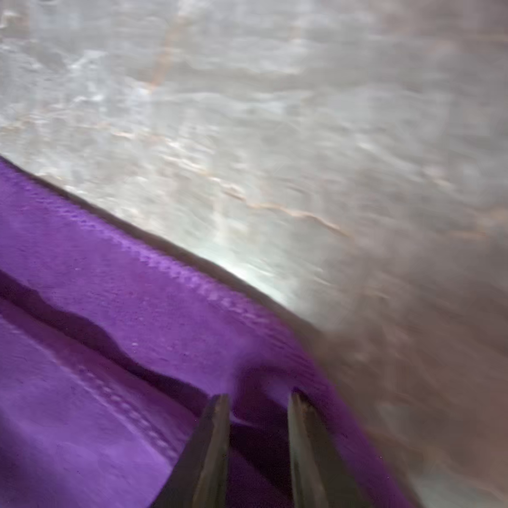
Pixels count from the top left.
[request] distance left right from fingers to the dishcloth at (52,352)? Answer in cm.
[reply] 8.8 cm to the left.
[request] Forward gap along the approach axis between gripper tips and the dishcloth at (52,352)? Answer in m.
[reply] 0.028 m.
